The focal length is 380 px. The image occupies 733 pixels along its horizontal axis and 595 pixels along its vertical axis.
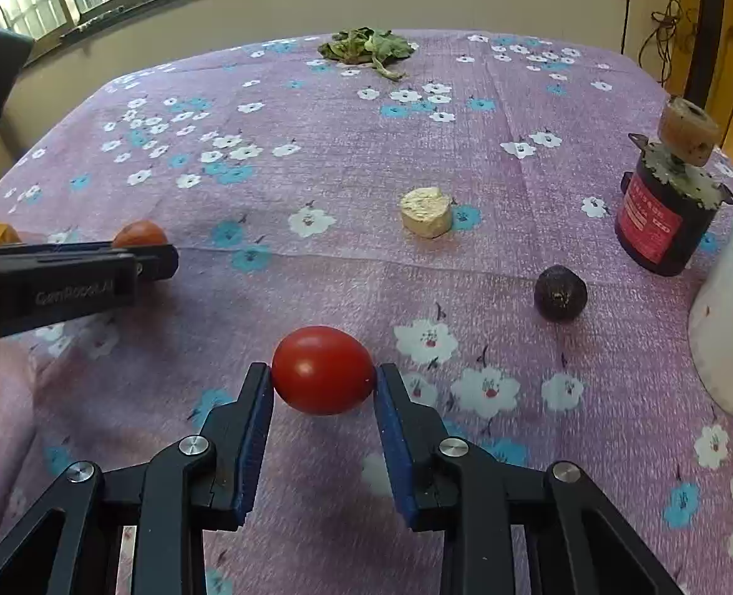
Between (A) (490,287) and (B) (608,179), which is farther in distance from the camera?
(B) (608,179)

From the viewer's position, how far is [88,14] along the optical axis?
93.0 centimetres

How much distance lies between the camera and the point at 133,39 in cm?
94.7

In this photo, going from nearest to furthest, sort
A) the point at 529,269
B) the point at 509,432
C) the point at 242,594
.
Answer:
the point at 242,594 → the point at 509,432 → the point at 529,269

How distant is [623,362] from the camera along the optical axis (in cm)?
14.9

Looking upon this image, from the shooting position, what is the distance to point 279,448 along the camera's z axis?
14.1 centimetres

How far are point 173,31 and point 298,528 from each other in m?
1.42

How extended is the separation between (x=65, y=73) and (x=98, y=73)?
0.20 meters

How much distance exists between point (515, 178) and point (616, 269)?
90 millimetres

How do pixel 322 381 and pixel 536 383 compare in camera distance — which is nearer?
pixel 322 381

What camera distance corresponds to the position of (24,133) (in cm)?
121.9

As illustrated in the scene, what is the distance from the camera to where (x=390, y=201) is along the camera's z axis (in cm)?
22.5

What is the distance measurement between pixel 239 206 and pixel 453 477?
21.4 centimetres

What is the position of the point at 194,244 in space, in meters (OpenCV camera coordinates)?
(-0.104, -0.032, 0.215)

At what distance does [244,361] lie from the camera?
166 millimetres

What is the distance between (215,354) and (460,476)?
0.440 feet

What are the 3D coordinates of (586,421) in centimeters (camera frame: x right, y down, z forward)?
(9.3, 5.2, 13.6)

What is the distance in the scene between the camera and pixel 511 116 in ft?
0.92

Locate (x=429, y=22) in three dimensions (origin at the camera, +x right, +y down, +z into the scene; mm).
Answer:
(213, -800, 909)

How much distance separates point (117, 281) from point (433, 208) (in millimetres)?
154

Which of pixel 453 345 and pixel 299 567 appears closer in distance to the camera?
pixel 299 567

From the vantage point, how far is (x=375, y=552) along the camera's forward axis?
11.6 centimetres

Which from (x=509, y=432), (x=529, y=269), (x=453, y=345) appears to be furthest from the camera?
(x=529, y=269)
